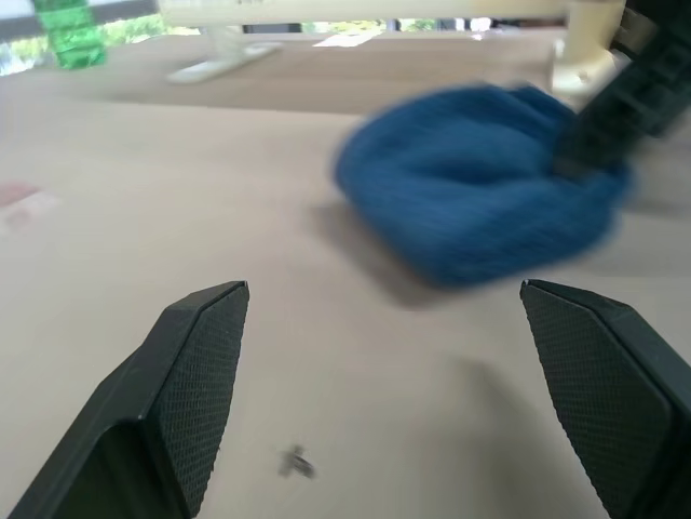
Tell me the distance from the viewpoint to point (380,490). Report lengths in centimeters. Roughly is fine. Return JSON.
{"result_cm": 8}
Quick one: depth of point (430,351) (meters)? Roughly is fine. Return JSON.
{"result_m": 0.11}
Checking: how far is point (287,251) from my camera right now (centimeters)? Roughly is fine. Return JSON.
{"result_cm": 15}
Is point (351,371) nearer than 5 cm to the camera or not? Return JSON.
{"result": false}
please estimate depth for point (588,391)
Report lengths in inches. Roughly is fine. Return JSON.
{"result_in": 3}
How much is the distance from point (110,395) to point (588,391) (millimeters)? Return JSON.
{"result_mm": 79}
